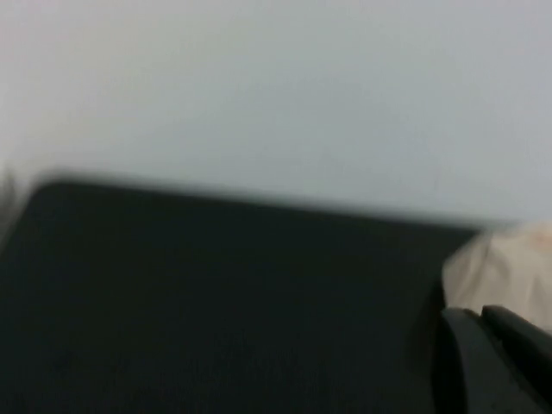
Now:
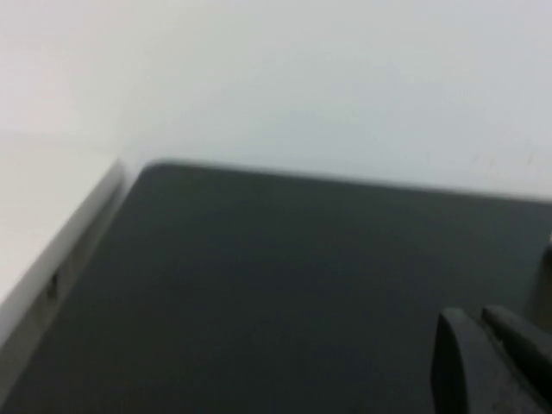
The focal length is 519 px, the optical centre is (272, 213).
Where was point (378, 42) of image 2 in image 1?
[286, 83]
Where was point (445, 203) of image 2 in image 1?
[345, 240]
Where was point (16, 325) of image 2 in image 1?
out of view
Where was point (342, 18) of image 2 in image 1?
[249, 57]
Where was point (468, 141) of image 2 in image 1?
[372, 178]
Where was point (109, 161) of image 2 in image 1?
out of view
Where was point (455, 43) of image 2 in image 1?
[364, 89]
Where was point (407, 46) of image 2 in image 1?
[315, 88]
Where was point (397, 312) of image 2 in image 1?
[282, 390]
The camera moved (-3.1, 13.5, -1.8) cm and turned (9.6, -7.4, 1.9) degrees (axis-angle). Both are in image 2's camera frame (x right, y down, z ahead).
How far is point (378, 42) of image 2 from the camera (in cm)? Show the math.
Match in image 1: (286, 83)
Lens distortion: small
With the camera's turn undone = (286, 83) rotated by (-9.6, 7.4, -1.9) degrees = (350, 170)
Parallax in y = 170 − 42 = 128 px
Pixels from centre = 170 − 213 = -43 px
Depth = (focal length × move down − pixels from centre × move ahead) ÷ parallax = (519 × 13.5 − (-43) × (-1.8)) ÷ 128 = (7006.5 − 77.4) ÷ 128 = 6929.1 ÷ 128 = 54.1 cm
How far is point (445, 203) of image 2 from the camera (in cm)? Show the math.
Match in image 1: (345, 240)
Lens distortion: small
With the camera's turn undone = (345, 240) rotated by (-9.6, 7.4, -1.9) degrees = (420, 327)
Parallax in y = 327 − 203 = 124 px
Pixels from centre = 327 − 213 = 114 px
Depth = (focal length × move down − pixels from centre × move ahead) ÷ parallax = (519 × 13.5 − 114 × (-1.8)) ÷ 124 = (7006.5 − (-205.2)) ÷ 124 = 7211.7 ÷ 124 = 58.2 cm
